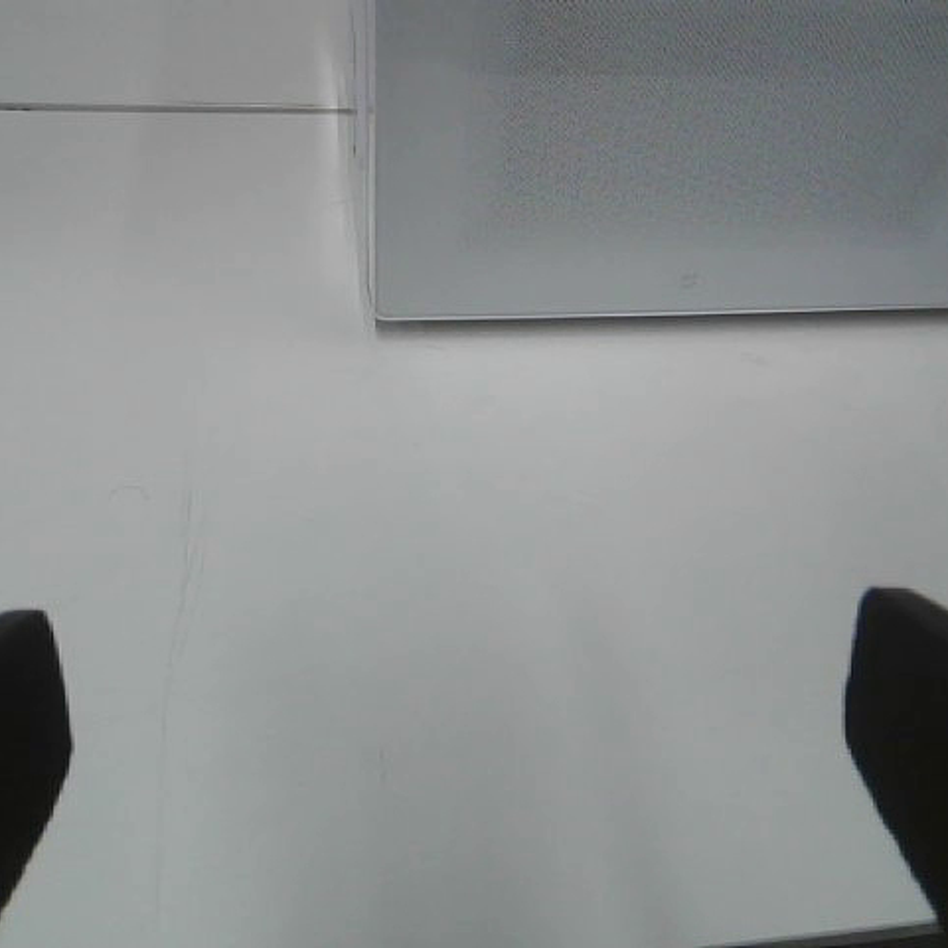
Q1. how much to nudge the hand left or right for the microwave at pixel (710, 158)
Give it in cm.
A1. Right by 12.5 centimetres

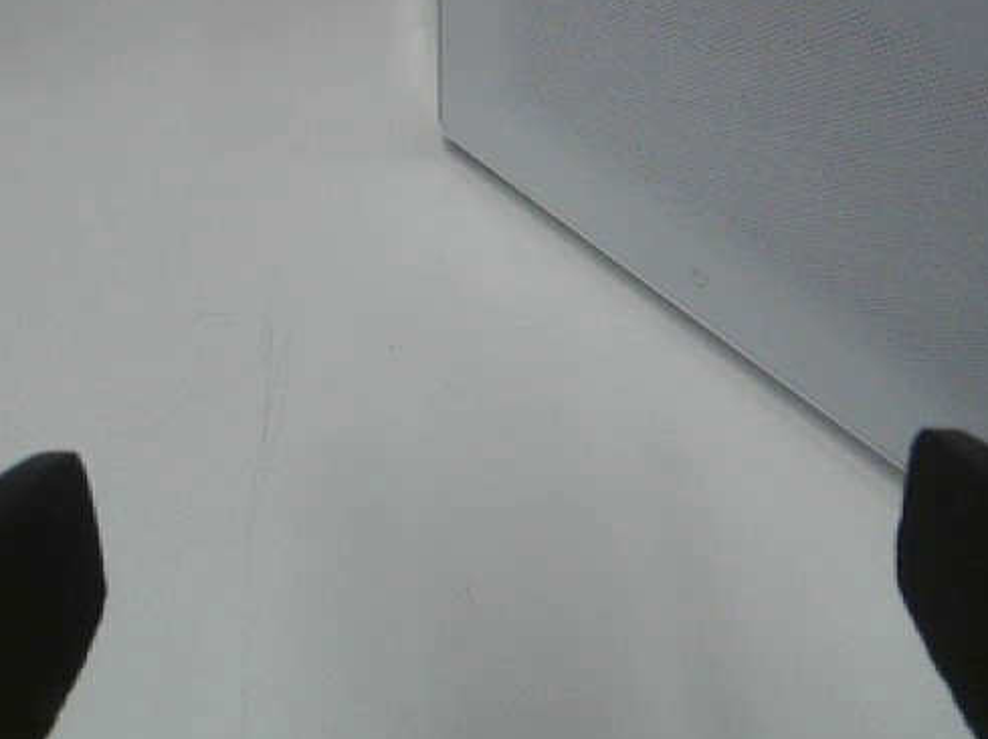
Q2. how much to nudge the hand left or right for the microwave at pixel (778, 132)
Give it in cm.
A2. Right by 10.2 centimetres

